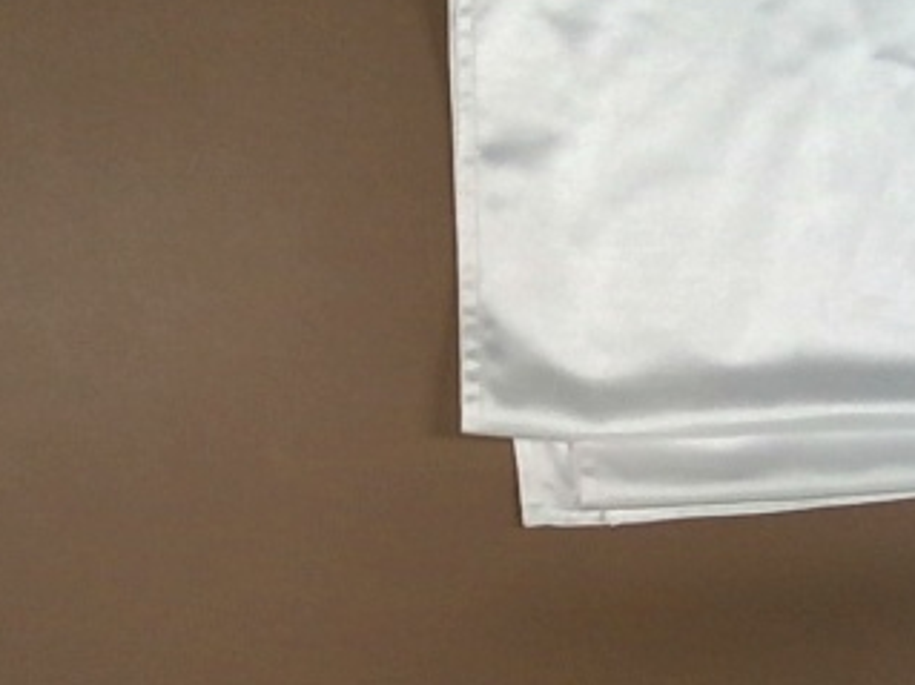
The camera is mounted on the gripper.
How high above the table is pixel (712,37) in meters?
Its height is 0.000 m.

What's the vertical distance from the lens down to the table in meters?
The camera is at 0.611 m.

